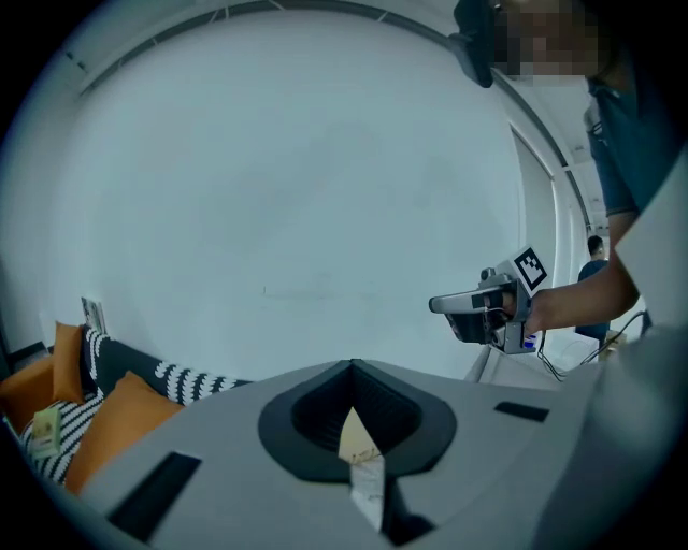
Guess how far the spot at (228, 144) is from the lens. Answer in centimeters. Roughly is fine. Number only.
34
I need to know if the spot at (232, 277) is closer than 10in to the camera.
no
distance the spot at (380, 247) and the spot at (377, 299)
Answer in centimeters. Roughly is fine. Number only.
15
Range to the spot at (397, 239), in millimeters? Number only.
468
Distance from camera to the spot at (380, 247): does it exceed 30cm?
yes
